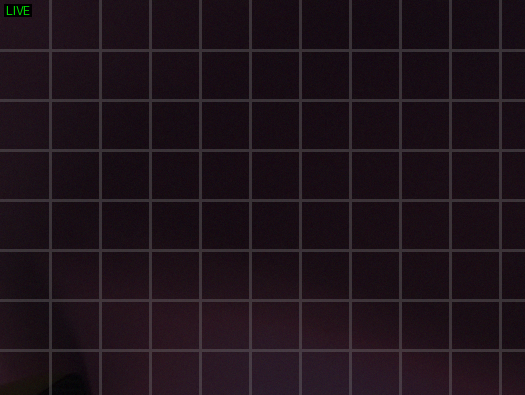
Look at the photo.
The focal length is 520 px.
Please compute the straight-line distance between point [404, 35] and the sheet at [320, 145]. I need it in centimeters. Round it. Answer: 2
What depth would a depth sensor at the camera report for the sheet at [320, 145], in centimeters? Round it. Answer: 8
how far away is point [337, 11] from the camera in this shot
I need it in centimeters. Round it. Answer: 7
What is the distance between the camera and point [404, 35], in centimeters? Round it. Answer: 7
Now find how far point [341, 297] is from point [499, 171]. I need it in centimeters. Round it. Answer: 3
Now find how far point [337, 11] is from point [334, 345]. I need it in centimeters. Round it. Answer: 5
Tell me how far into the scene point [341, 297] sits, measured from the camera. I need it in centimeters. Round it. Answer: 9
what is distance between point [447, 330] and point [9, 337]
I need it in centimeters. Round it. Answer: 8
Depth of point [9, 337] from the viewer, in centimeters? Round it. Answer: 10
